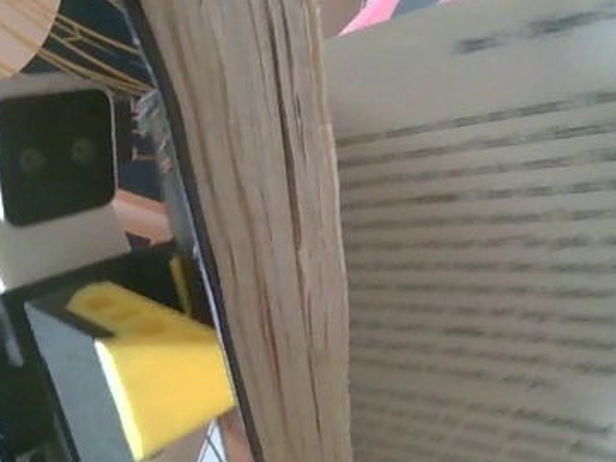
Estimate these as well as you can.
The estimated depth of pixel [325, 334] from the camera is 7.4cm.
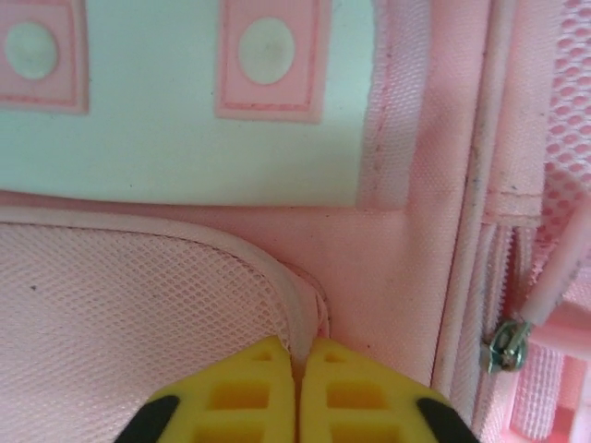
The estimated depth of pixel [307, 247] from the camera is 9.2cm.
